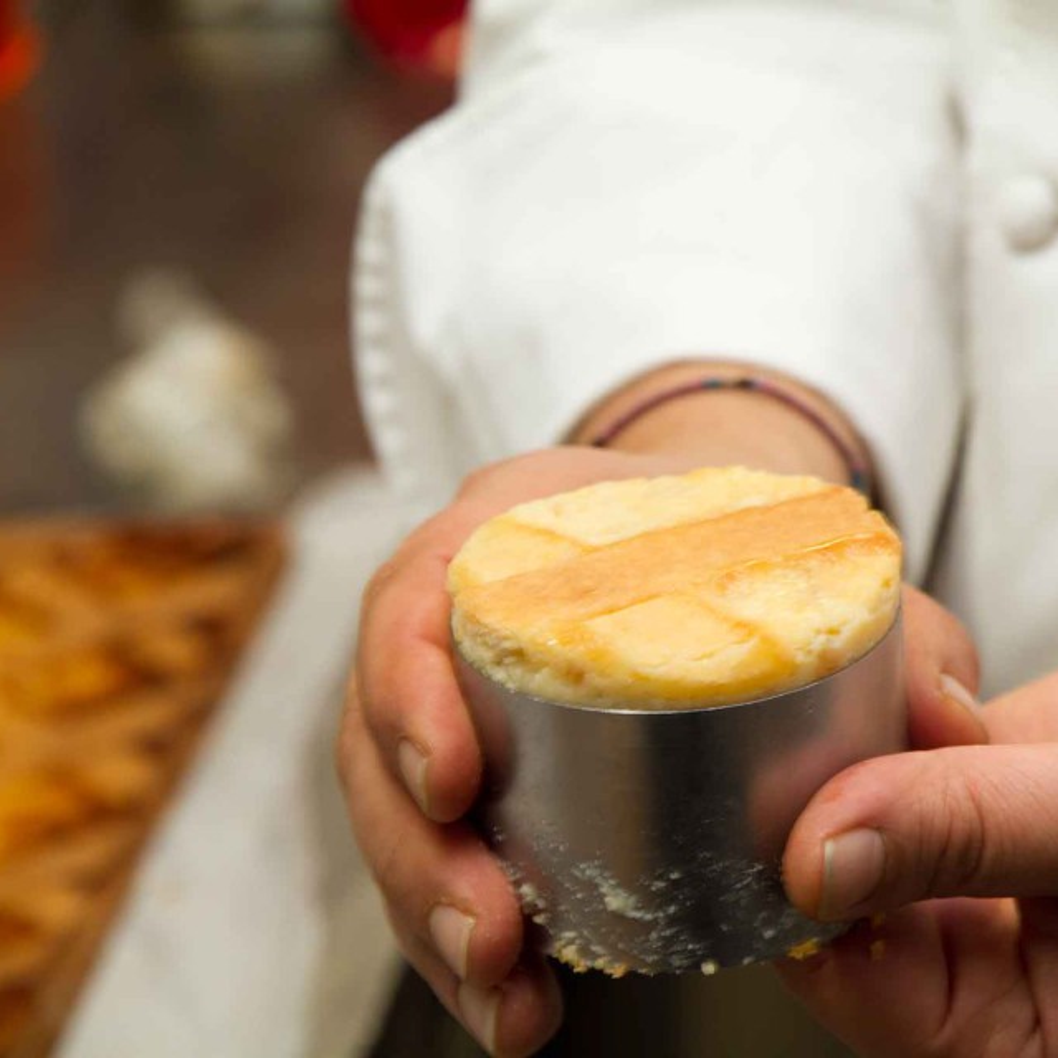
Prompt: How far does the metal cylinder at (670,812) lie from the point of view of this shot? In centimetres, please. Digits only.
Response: 38.0

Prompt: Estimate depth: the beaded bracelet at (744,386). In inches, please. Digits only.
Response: 22.3

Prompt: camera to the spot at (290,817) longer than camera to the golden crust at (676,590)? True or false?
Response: true

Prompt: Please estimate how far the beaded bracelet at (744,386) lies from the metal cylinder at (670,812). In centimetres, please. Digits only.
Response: 20.2

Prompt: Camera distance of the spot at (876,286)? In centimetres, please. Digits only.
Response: 60.7

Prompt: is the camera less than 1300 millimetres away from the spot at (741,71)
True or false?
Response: true

